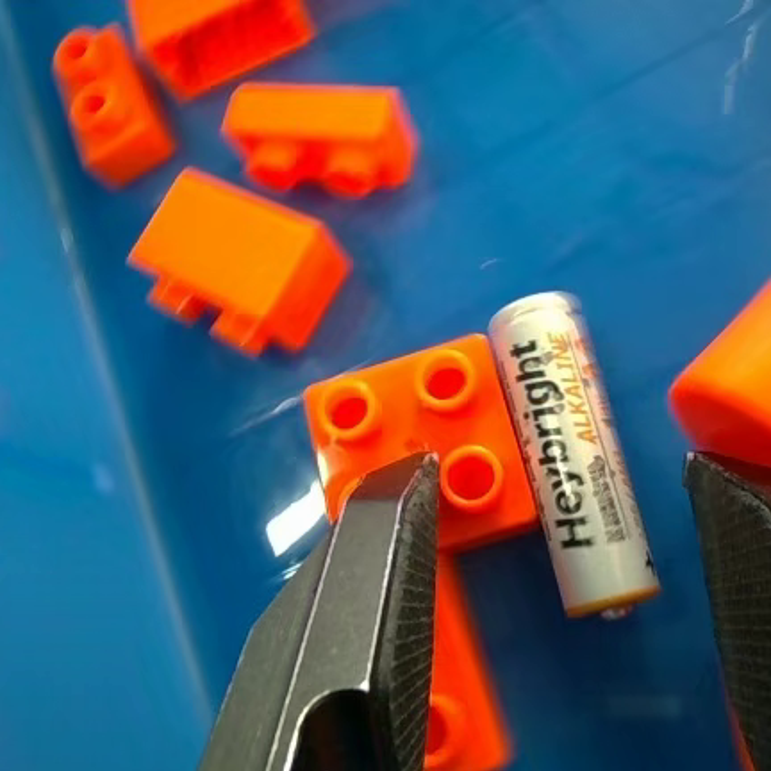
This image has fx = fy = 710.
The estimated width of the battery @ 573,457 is 1.5 cm.
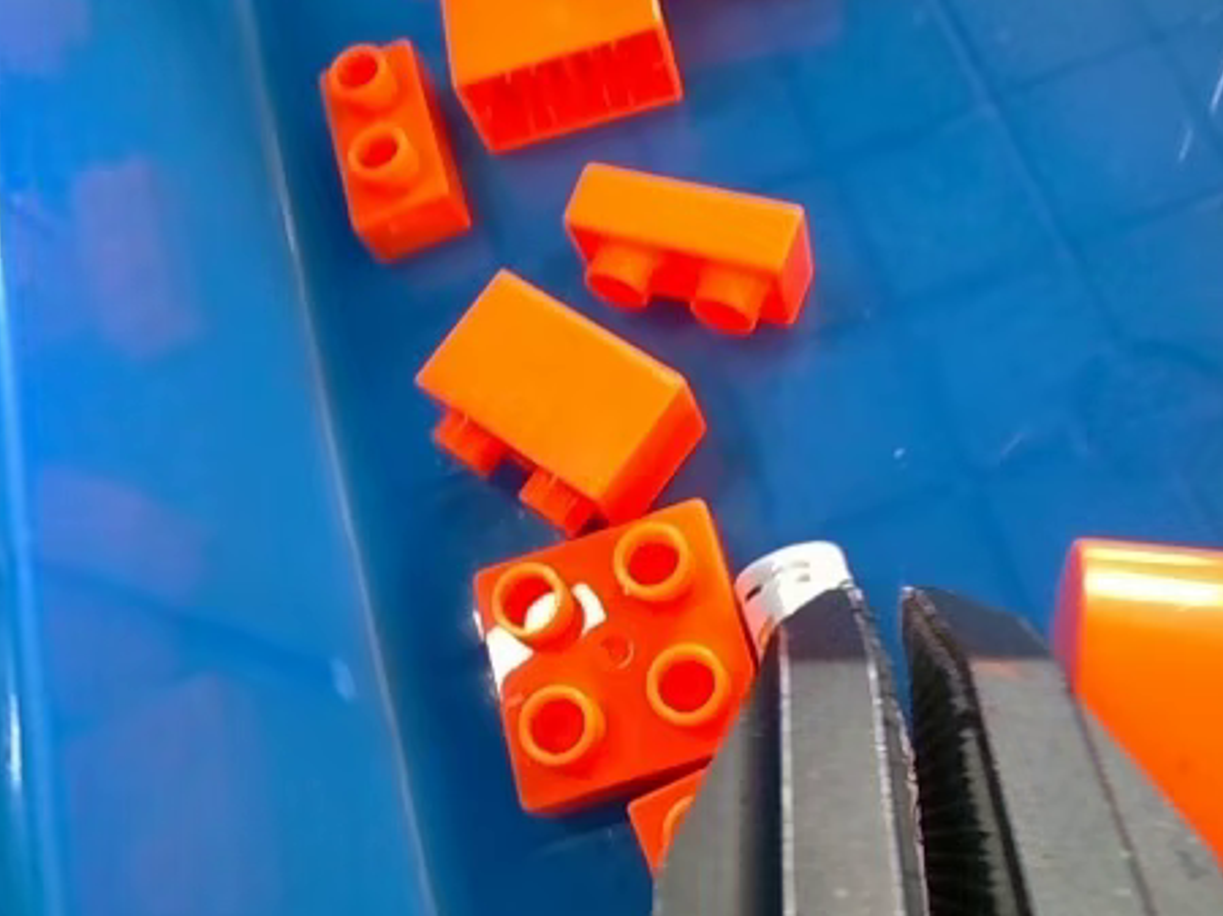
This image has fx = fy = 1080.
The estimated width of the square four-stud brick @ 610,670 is 3.0 cm.
